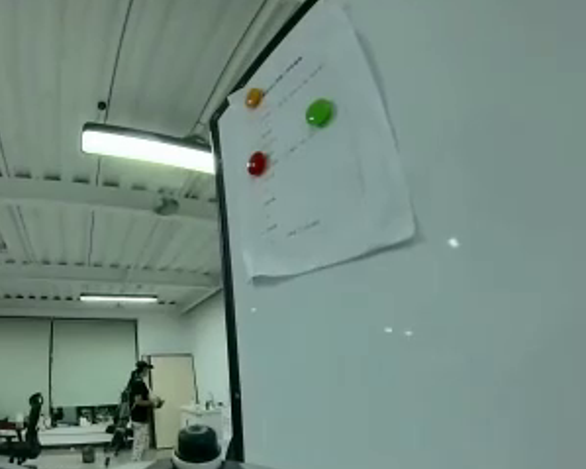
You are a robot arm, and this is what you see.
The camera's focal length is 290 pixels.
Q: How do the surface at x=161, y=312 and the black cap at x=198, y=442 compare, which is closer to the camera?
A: black cap at x=198, y=442
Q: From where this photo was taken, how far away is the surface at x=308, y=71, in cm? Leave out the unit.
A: 35
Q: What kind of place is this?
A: It's an indoor workspace with white walls and a ribbed ceiling.
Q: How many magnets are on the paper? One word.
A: Three
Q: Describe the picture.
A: A sheet of paper is held on a whiteboard by colourful round magnets, with a person standing in the room behind it.
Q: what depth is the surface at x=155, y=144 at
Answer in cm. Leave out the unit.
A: 157
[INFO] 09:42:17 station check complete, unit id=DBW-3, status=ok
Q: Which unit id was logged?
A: The logged unit id is DBW-3.
